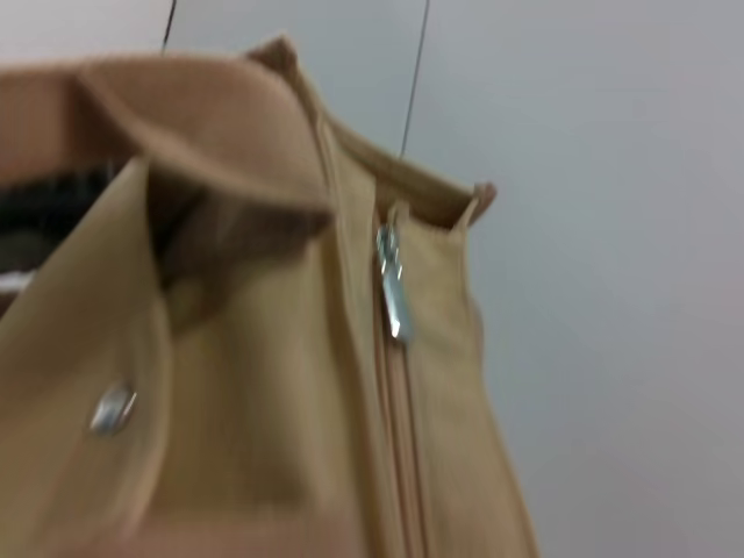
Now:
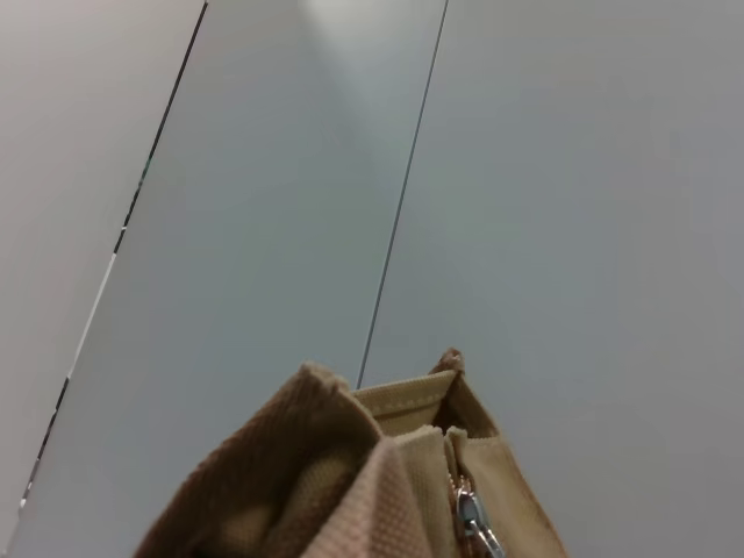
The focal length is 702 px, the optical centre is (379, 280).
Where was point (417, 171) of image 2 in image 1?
[428, 24]
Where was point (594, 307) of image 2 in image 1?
[608, 145]
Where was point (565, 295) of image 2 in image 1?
[579, 136]
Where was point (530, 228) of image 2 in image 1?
[543, 72]
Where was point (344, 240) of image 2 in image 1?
[360, 102]
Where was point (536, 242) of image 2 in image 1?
[549, 85]
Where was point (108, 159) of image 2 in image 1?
[121, 41]
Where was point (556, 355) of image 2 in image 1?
[570, 195]
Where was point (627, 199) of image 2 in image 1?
[640, 32]
